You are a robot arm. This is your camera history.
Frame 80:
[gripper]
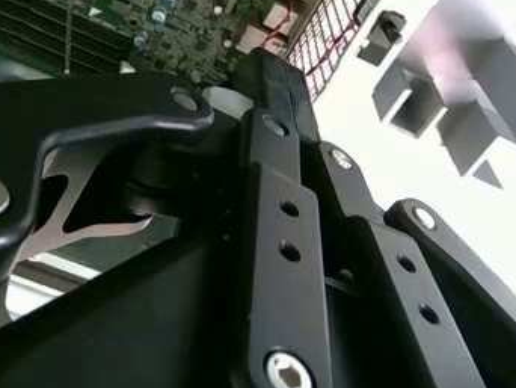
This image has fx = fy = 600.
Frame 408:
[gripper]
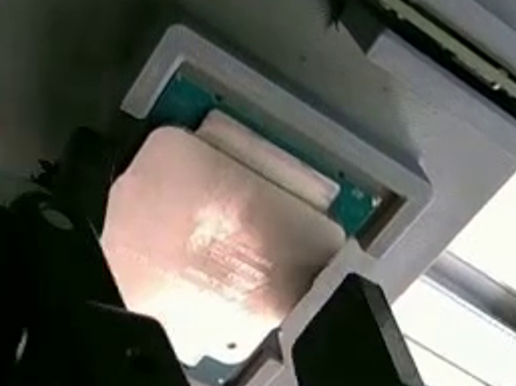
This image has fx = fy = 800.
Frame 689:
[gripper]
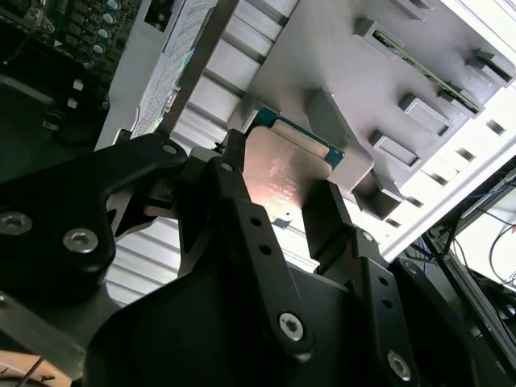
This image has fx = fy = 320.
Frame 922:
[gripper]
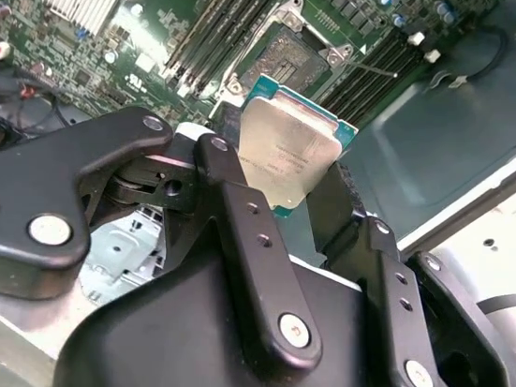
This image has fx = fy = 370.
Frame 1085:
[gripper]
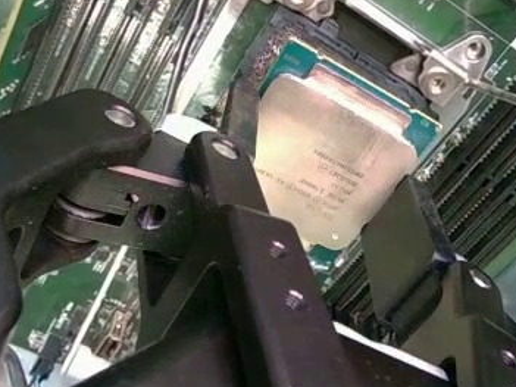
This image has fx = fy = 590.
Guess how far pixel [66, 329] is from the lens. About 0.230 metres.
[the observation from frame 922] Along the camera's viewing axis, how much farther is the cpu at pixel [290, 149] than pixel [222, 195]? About 0.059 metres.
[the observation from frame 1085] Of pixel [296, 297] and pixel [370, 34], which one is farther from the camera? Pixel [370, 34].
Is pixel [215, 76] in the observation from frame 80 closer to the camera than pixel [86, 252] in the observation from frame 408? No.
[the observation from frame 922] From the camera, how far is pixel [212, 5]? About 0.277 metres.
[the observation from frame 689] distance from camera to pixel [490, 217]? About 1.286 metres.
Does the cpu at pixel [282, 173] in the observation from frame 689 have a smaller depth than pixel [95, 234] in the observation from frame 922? Yes.
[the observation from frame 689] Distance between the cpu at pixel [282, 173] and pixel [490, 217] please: About 1.480 metres.
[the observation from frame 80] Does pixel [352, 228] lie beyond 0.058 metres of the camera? Yes.
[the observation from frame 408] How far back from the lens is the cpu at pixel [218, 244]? About 0.149 metres.
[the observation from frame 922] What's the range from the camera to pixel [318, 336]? About 0.065 metres.
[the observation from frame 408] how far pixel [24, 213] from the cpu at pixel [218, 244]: About 0.047 metres.
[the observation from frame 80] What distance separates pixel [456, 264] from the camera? About 0.109 metres.
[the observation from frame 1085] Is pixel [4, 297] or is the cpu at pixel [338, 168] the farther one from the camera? The cpu at pixel [338, 168].
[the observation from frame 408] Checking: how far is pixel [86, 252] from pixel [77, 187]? About 0.023 metres.
